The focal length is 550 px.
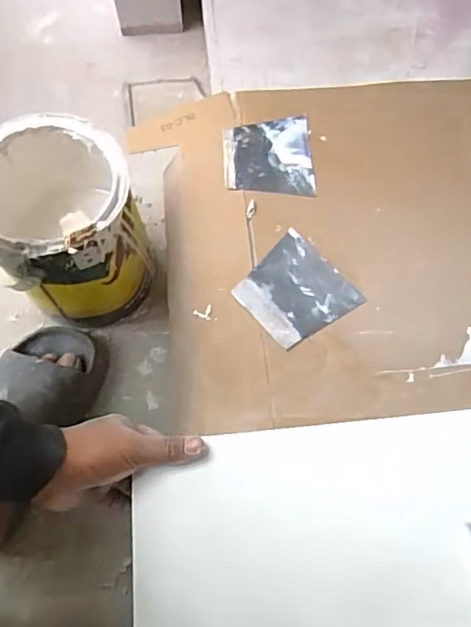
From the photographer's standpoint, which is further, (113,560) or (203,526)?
(113,560)

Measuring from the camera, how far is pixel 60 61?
89.1cm

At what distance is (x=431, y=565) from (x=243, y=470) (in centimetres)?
17.1

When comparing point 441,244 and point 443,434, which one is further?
point 441,244

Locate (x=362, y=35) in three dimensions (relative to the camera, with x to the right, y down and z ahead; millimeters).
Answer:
(168, -367, 707)

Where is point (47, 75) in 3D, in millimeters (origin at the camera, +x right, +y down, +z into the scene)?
(-298, -378, 886)

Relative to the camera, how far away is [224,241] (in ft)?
1.935

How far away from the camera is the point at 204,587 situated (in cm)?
45.3

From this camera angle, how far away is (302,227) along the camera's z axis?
0.588 meters

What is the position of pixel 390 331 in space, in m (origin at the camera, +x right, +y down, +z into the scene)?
(0.157, 0.018, 0.545)

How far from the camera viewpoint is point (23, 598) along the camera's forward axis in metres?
0.604

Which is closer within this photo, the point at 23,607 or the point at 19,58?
the point at 23,607

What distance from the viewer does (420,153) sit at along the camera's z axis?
2.104 ft

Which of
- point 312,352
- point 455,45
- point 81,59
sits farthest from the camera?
point 81,59

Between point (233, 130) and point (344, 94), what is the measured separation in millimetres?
152

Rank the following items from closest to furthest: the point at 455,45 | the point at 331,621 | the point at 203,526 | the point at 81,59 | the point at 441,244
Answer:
the point at 331,621
the point at 203,526
the point at 441,244
the point at 455,45
the point at 81,59

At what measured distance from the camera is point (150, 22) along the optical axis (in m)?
0.881

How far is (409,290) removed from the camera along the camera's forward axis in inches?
22.26

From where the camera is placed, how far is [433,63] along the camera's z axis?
26.66 inches

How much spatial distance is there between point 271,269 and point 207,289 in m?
0.070

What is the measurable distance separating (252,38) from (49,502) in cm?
57.9

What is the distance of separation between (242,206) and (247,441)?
260 millimetres

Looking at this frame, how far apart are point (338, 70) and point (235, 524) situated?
1.811 ft
